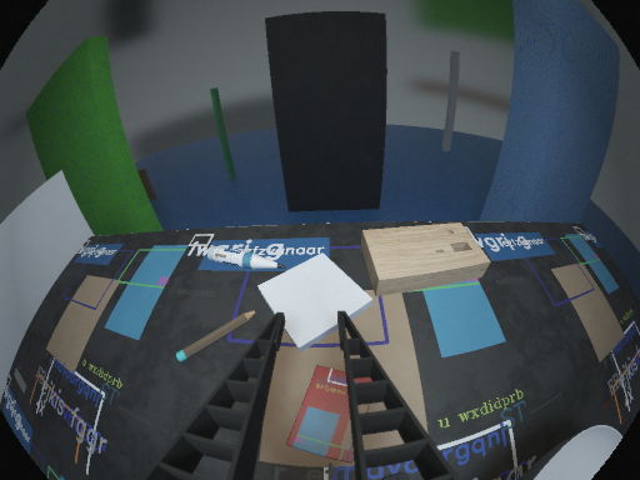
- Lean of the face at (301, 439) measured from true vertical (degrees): 90
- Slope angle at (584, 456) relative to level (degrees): 41
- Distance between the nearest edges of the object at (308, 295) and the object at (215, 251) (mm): 5
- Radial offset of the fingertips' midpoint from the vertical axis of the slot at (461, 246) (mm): 181
